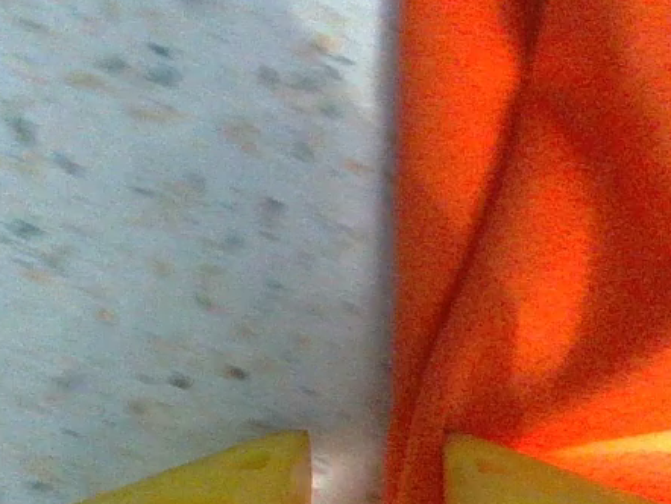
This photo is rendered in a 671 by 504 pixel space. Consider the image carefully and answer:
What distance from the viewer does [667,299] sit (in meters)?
0.09

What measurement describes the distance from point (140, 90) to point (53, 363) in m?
0.04

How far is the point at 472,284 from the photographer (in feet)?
0.29

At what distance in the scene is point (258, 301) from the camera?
92mm

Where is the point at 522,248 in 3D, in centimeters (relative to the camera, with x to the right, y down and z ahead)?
(2.8, -0.1, 8.6)

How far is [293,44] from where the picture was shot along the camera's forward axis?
0.09 metres

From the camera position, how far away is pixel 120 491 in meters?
0.07

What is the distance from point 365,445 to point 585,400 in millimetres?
35

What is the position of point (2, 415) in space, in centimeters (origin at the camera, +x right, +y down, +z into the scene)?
(-4.9, 2.4, 8.8)

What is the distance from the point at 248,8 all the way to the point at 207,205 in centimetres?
2.9

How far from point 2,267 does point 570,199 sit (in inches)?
3.27

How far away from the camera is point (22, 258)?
0.282 ft

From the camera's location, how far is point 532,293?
3.43 inches

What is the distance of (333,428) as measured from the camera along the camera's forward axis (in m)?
0.10

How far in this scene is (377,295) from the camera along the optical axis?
94 mm

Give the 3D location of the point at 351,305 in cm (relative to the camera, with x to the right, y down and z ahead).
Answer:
(0.3, 0.8, 9.4)

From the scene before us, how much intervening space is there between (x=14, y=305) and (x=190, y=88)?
40 mm

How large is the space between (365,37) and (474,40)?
16 millimetres
